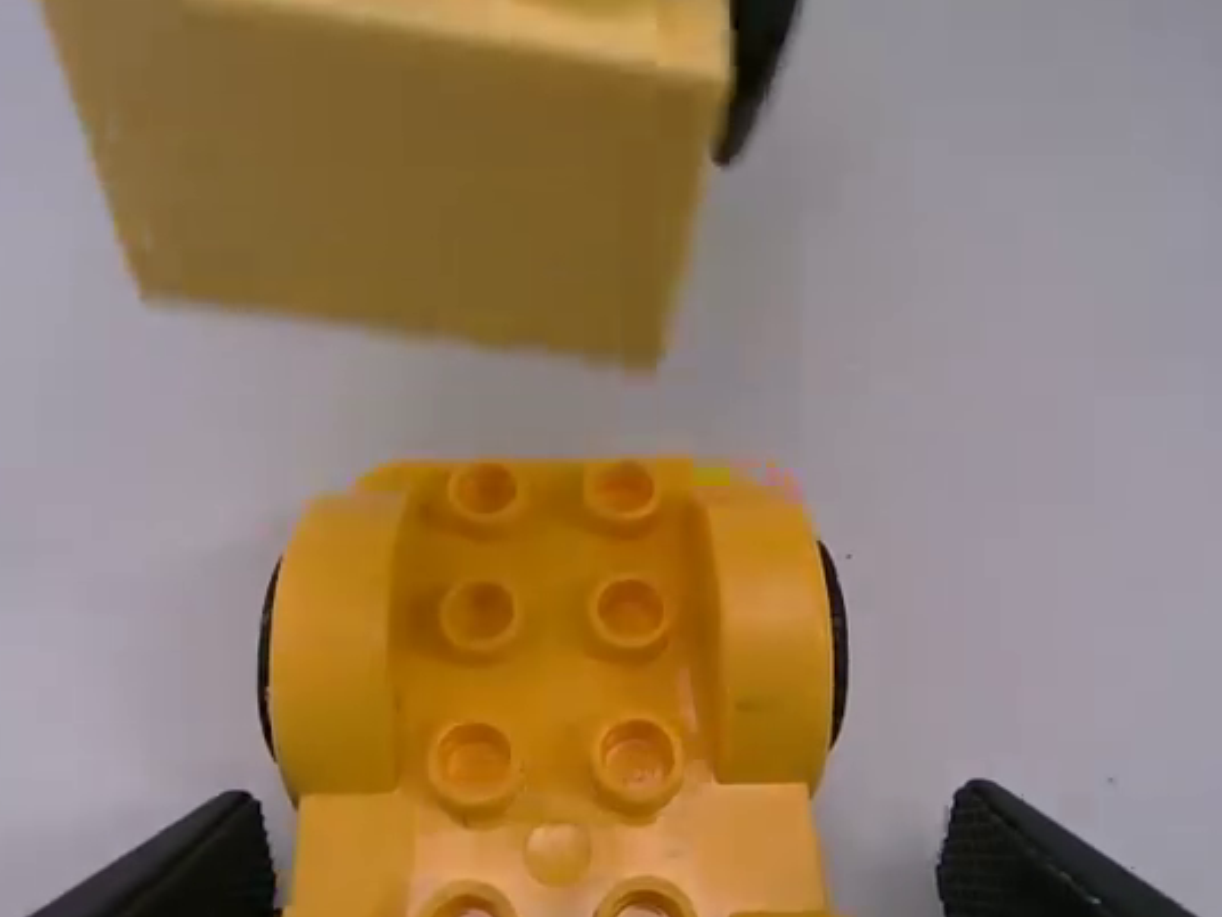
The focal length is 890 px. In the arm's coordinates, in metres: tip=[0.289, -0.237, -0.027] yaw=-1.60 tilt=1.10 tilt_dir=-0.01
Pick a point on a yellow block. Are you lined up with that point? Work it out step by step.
Yellow block: pixel (443, 144)
Going straight down, the gripper lands at: (607, 835)
Offset right in the picture ~ -0.005 m
Offset up in the picture ~ 0.010 m
Picture right, in the arm's axes = (cos(yaw), sin(yaw)) = (cos(-1.60), sin(-1.60)) = (-0.029, -1.000)
Picture up, in the arm's axes = (-sin(yaw), cos(yaw)) = (1.000, -0.029)
Move = offset right * picture right + offset up * picture up = -0.005 * (-0.029, -1.000) + 0.010 * (1.000, -0.029) = (0.010, 0.005) m
Target = tip + move = (0.289, -0.237) + (0.010, 0.005) = (0.299, -0.232) m
Length of the move = sqrt(0.010**2 + 0.005**2) = 0.011 m
Lined up (within 0.02 m)? 0.011 < 0.02, so yes
